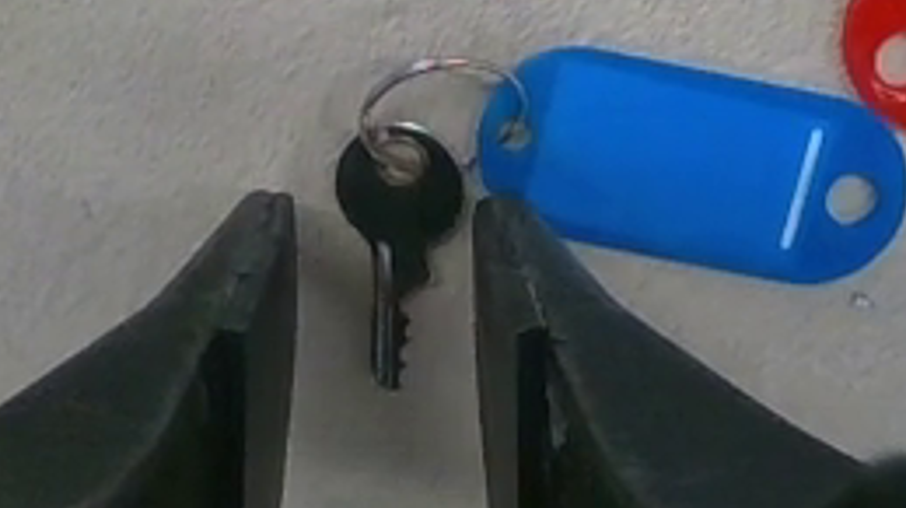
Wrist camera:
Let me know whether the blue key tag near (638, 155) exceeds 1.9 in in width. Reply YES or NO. NO
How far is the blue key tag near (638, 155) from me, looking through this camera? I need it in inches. approx. 5.9 in
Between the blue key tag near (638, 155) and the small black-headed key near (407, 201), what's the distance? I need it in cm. approx. 2.6 cm
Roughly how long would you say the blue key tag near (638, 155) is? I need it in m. approx. 0.049 m
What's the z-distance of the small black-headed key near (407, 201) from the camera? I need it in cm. approx. 15.3 cm
